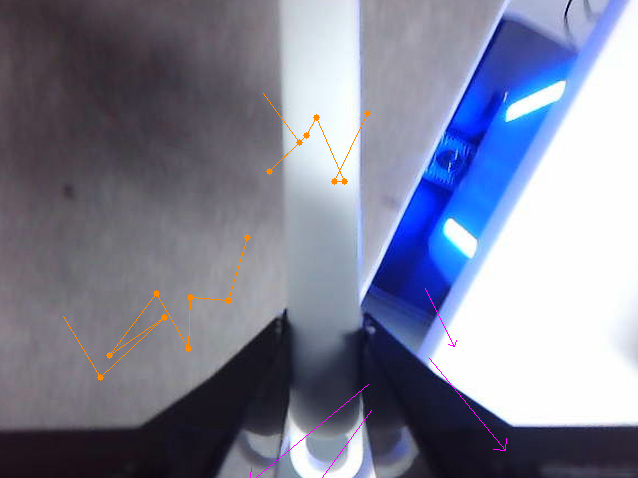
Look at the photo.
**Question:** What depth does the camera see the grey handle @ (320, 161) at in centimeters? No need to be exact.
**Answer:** Depth: 11 centimetres.

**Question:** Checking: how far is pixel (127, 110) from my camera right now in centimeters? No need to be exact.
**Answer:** Its depth is about 24 centimetres.

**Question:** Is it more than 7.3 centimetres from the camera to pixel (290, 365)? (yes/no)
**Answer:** Yes

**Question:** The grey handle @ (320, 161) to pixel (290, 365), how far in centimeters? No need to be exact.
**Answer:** That's roughly 5 centimetres.

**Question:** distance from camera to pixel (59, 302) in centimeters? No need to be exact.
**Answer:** Its depth is about 26 centimetres.

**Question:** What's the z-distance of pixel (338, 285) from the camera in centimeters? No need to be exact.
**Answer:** About 11 centimetres from the camera.

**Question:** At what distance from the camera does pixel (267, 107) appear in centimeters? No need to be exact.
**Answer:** Its depth is about 24 centimetres.

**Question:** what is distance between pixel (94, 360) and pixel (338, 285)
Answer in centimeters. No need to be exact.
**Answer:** Around 20 centimetres, point to point.

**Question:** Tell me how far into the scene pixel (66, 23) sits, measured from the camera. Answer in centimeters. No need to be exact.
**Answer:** Approximately 23 centimetres.

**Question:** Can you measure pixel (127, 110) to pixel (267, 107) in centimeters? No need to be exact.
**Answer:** Straight line: 7 centimetres.

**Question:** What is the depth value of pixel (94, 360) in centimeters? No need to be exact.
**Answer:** About 26 centimetres from the camera.

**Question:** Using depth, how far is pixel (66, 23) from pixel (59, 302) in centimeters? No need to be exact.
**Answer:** approx 13 centimetres

